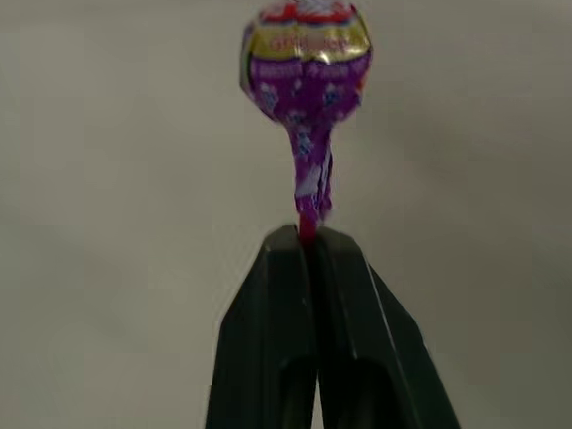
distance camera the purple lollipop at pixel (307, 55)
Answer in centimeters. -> Approx. 8.3 centimeters
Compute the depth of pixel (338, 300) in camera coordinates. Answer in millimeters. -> Approx. 66 millimeters
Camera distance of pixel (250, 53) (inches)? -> Approx. 3.4 inches
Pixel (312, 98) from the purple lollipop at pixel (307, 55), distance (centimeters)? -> Approx. 0.9 centimeters
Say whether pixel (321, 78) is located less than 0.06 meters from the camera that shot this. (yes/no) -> No
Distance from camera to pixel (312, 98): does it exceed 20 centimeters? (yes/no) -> No
